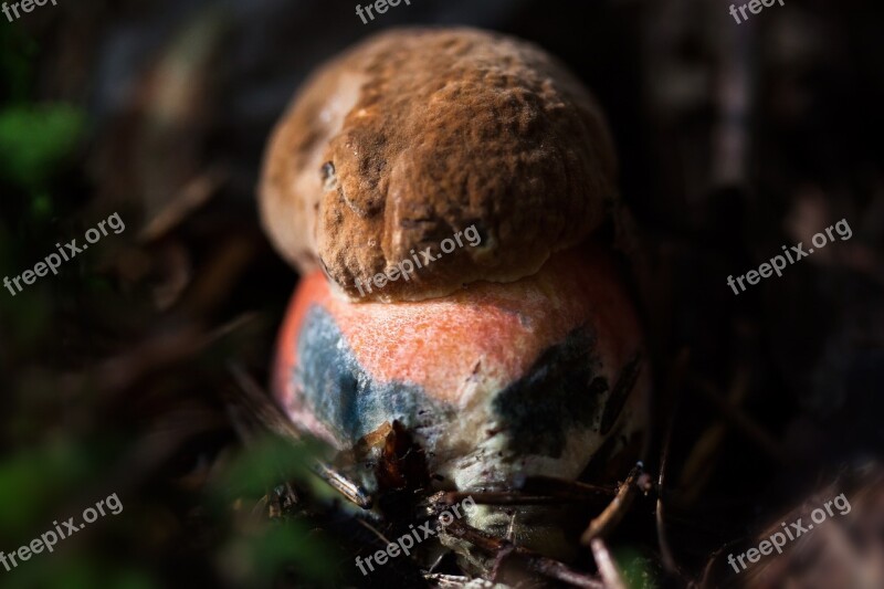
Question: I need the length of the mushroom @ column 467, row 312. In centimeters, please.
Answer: roughly 7.2 cm

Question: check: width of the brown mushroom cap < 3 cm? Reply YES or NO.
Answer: NO

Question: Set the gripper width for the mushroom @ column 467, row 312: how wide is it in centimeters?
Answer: roughly 4.5 cm

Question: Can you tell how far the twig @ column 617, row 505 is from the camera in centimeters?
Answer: roughly 13.9 cm

